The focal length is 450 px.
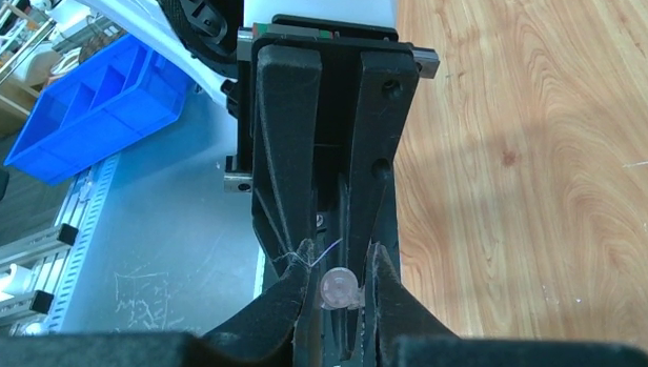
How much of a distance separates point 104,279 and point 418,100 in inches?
19.28

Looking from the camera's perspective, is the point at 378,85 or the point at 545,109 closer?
the point at 378,85

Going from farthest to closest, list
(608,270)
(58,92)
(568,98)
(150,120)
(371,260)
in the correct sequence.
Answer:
(58,92)
(150,120)
(568,98)
(608,270)
(371,260)

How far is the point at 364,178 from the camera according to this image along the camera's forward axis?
176 mm

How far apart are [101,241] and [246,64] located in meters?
0.637

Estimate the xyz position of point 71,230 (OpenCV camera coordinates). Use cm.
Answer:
(-39.4, 7.5, 74.4)

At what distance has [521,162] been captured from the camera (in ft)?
1.266

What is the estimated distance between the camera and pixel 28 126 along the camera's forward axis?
0.914 metres

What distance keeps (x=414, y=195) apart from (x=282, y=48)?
0.298 metres

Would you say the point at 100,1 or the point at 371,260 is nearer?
the point at 371,260

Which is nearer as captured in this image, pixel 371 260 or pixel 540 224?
pixel 371 260

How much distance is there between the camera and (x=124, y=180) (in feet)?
2.505

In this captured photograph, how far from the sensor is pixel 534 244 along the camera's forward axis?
344mm

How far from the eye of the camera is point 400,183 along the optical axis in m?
0.448

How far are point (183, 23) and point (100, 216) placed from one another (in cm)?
56.8

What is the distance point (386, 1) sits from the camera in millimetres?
166

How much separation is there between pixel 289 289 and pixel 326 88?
0.293ft

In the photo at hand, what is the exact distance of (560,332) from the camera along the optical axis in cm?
30.4

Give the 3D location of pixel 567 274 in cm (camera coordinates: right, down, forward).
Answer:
(18.2, 6.8, 32.0)

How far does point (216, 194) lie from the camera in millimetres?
608

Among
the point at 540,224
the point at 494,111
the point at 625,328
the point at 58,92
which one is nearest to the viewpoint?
the point at 625,328

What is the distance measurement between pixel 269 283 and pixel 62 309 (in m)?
0.371

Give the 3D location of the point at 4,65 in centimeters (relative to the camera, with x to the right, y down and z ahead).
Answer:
(-214.9, -79.6, 328.7)
